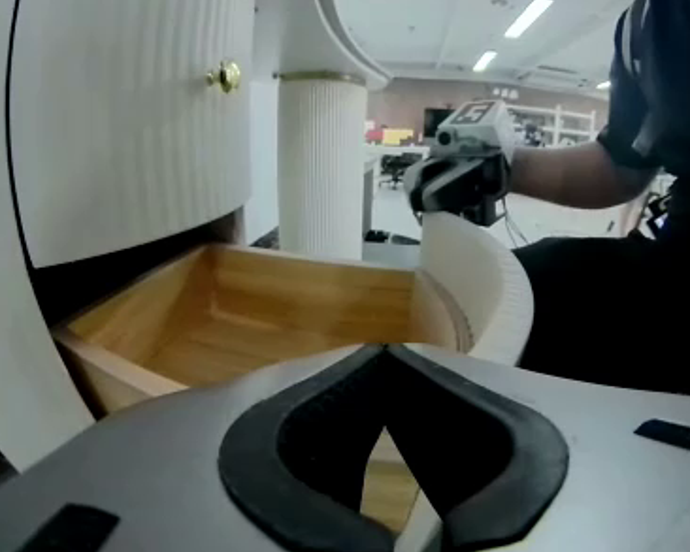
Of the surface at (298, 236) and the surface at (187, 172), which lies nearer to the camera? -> the surface at (187, 172)
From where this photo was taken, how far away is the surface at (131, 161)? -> 145 millimetres
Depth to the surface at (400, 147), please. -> 3992 millimetres
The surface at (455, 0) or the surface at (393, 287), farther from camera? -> the surface at (455, 0)
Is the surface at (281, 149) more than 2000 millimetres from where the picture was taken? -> no
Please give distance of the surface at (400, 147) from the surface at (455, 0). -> 2286 millimetres
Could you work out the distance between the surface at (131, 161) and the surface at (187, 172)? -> 42 millimetres
